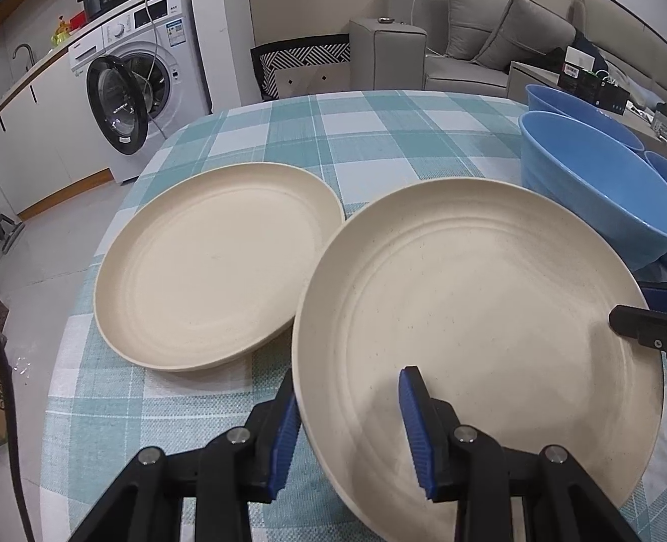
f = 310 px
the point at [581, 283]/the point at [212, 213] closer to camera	The point at [581, 283]
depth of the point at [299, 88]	158 centimetres
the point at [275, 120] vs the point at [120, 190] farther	The point at [120, 190]
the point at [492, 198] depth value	16 centimetres
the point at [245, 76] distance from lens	122 centimetres
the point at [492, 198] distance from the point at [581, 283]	8 centimetres
